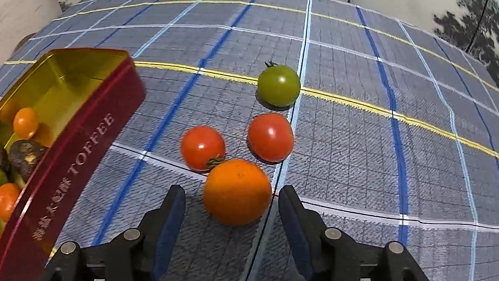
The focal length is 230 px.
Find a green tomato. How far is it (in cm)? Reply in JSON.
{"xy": [278, 85], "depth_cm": 17.4}
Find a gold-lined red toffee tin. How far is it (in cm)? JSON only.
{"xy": [86, 148], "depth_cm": 15.0}
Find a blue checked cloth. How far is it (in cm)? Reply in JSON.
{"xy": [379, 140], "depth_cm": 16.8}
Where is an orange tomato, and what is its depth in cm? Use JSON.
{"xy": [237, 192], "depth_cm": 11.5}
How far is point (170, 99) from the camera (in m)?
0.209
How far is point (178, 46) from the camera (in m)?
0.270
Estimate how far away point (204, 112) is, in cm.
19.6
